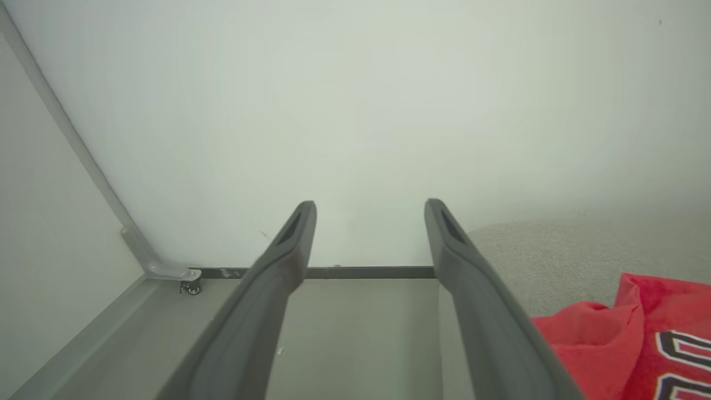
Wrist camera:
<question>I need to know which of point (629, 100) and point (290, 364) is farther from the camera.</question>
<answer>point (290, 364)</answer>
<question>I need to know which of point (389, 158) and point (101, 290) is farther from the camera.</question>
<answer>point (101, 290)</answer>
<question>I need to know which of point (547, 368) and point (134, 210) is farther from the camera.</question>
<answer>point (134, 210)</answer>
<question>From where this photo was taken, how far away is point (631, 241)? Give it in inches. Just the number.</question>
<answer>12.6</answer>
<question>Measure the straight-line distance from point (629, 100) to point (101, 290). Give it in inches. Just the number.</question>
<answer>51.6</answer>
